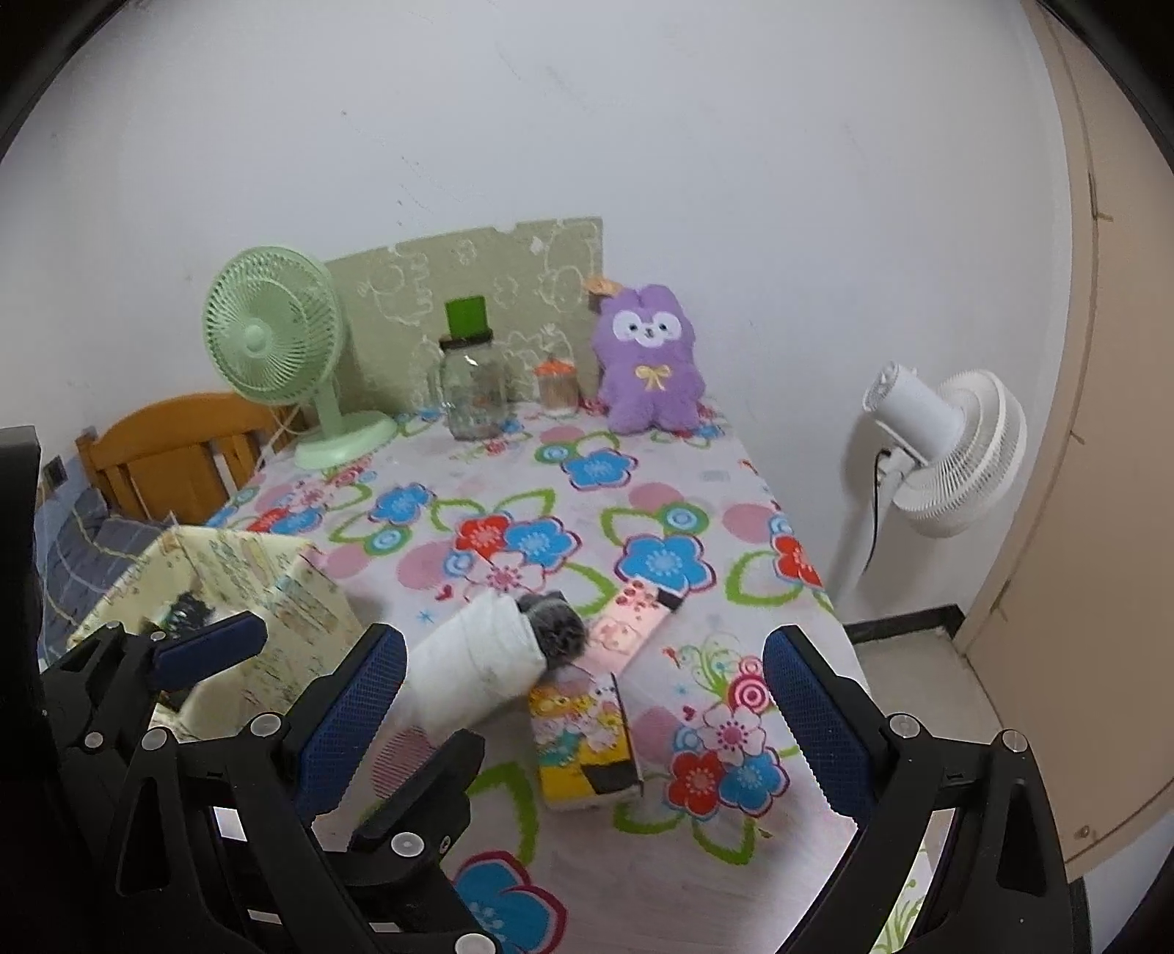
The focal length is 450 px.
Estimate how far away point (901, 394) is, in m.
0.51
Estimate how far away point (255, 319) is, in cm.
40.0
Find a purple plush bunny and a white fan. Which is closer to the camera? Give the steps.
Purple plush bunny: pixel (642, 343), depth: about 54.9 cm
White fan: pixel (955, 459), depth: about 48.7 cm
Depths: 48.7 < 54.9
Closer to the camera: white fan
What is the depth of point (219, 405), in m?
0.65
